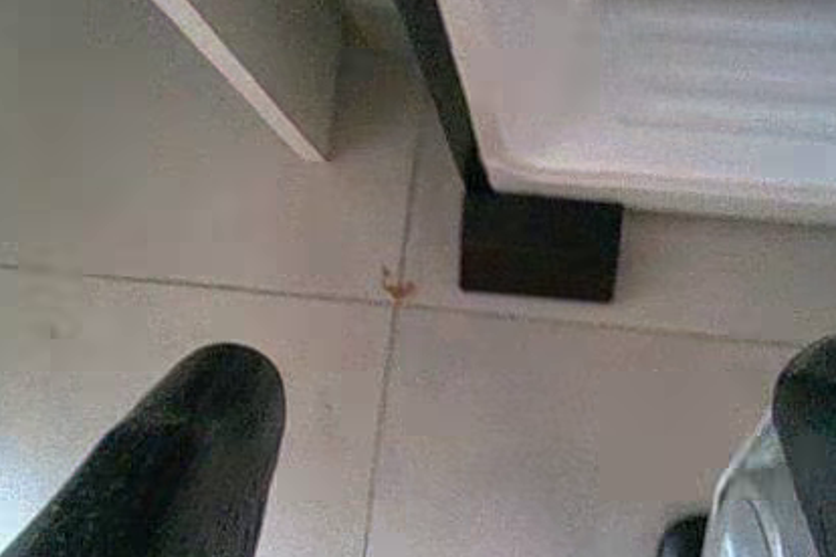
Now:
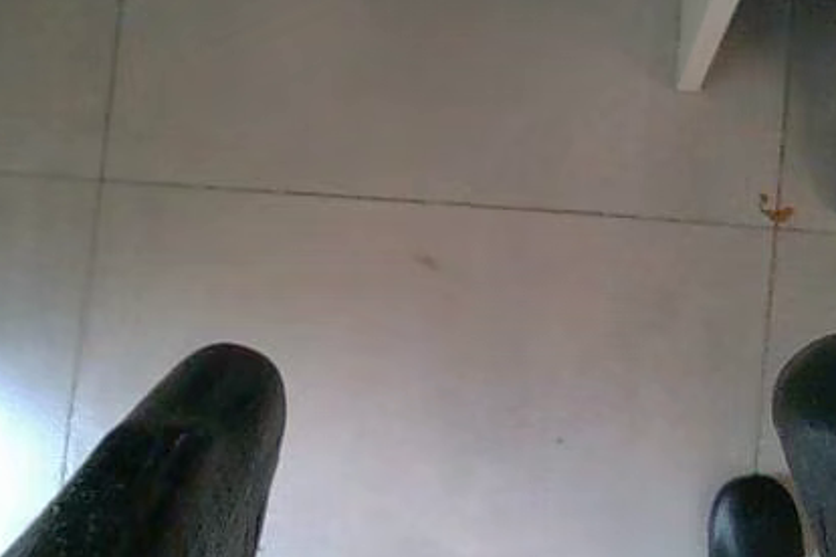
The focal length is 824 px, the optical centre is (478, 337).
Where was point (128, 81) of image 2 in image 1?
out of view
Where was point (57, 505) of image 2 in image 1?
on the gripper
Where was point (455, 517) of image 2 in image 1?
out of view
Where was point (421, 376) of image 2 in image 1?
[35, 451]
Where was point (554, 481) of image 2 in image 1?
out of view
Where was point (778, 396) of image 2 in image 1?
on the gripper
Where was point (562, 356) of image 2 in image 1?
hidden
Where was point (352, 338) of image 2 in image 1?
out of view
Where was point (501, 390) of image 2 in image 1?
hidden
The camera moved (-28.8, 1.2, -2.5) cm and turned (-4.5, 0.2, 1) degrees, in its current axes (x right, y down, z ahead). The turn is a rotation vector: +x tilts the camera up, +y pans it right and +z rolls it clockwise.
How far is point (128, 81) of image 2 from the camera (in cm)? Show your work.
Match in image 1: out of view, so can't triangulate
Depth by eye ≈ 68.0 cm
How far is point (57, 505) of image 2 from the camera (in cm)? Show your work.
Match in image 1: it moves with the camera, so can't triangulate
Depth by eye ≈ 6.7 cm
